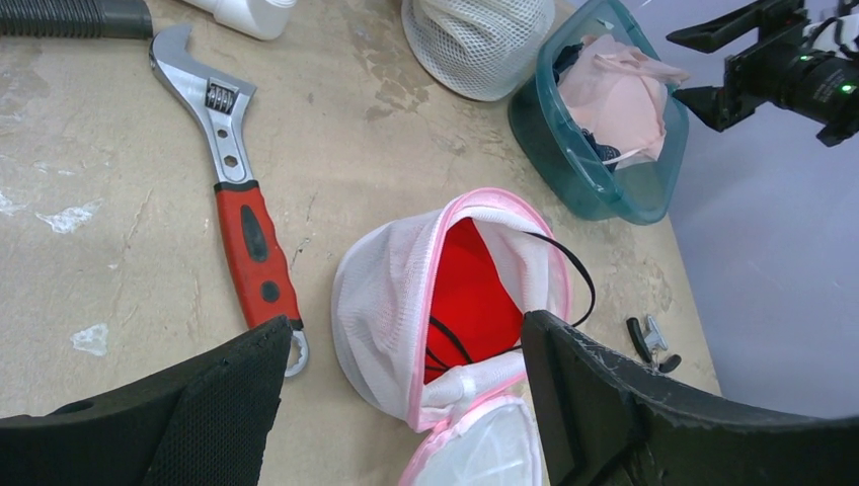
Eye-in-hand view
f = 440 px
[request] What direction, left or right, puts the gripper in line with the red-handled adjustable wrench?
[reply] Left
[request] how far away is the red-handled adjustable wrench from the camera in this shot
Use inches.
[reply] 11.8 inches
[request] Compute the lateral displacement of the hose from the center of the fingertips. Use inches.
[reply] 7.9 inches to the left
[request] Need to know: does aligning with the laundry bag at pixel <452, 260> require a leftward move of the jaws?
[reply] No
